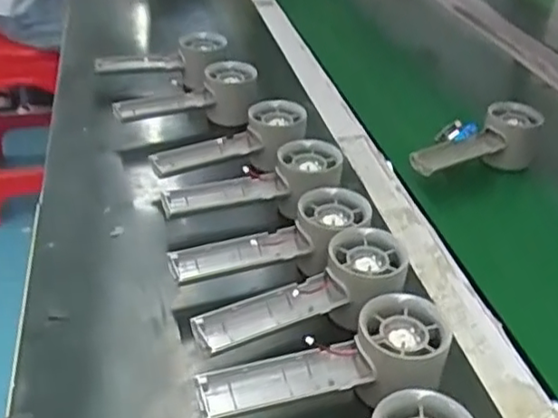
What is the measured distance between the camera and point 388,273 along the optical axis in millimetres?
455

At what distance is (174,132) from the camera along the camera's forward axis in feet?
2.30

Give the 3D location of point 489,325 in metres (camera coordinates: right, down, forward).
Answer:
(0.157, 0.087, 0.483)

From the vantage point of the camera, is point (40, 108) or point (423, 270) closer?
point (423, 270)

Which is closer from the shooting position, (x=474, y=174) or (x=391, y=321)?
(x=391, y=321)

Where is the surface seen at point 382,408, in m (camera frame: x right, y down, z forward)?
(0.056, 0.108, 0.351)

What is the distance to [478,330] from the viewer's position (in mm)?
480

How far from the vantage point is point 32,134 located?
1.92 metres

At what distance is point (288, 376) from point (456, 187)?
41.6 cm

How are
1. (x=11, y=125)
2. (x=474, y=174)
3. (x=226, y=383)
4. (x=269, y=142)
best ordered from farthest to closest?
(x=11, y=125) → (x=474, y=174) → (x=269, y=142) → (x=226, y=383)

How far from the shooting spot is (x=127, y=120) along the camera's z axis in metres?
0.68

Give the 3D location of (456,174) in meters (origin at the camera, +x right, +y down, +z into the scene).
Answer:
(0.202, -0.040, 0.739)

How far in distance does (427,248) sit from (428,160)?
0.361ft

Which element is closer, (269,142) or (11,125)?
(269,142)

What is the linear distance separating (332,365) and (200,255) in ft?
0.46

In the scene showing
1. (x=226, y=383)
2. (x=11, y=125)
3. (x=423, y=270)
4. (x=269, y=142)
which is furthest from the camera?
(x=11, y=125)

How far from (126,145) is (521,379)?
442mm

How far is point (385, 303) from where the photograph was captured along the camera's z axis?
42.1 cm

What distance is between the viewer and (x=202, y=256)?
49.5cm

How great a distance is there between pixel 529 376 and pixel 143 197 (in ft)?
1.16

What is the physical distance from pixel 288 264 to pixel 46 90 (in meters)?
1.26

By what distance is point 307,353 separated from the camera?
41.4 cm

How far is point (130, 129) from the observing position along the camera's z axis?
695 millimetres
